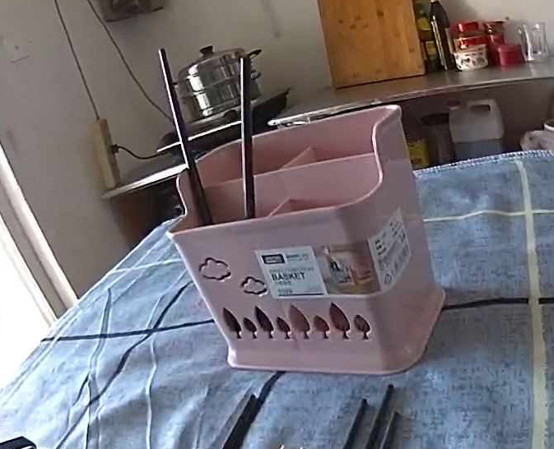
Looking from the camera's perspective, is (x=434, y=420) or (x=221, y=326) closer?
(x=434, y=420)

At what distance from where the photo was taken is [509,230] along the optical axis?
0.40 m

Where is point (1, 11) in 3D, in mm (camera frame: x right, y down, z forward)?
(-868, -727, 1330)

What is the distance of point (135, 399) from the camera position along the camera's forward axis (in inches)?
13.80

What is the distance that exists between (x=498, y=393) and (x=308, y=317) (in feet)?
0.40

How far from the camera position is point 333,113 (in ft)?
4.23

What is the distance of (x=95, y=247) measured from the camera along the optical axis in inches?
62.29

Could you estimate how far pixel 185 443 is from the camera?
0.948 ft

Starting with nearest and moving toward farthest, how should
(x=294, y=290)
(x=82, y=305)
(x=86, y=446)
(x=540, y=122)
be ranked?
(x=294, y=290) < (x=86, y=446) < (x=82, y=305) < (x=540, y=122)

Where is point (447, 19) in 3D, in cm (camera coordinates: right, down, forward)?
(49.6, -67.9, 145.7)

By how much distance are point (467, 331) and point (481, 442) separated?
96 millimetres

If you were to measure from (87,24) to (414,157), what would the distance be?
1.21m

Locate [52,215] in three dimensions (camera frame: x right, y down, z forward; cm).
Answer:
(-68.8, -6.1, 146.0)

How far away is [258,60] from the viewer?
5.814 feet

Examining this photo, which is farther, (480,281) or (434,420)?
(480,281)

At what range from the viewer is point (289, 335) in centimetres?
32.2

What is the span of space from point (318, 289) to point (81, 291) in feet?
4.58

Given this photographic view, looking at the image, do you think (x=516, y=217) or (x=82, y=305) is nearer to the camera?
(x=516, y=217)

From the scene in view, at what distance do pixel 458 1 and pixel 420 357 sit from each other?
1474 millimetres

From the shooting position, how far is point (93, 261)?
5.143 feet

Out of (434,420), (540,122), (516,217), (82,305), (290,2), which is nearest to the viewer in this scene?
(434,420)

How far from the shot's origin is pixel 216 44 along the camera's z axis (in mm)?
1803

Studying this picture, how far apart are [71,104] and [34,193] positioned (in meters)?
0.33
